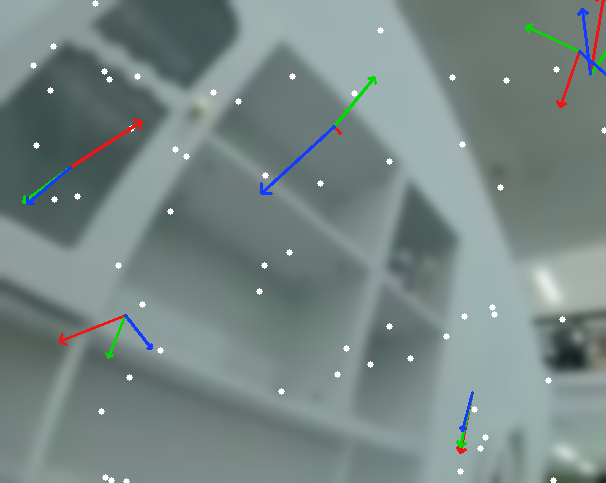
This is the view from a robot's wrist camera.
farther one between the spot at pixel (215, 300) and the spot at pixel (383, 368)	The spot at pixel (383, 368)
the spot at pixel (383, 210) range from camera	833 mm
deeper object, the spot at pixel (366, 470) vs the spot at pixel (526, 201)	The spot at pixel (526, 201)
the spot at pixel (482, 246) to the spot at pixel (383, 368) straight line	1083 mm
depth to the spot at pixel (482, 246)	1681 mm
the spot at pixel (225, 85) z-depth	619 mm
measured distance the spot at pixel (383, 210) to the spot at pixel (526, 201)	5434 mm
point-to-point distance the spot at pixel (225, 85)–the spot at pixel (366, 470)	907 mm
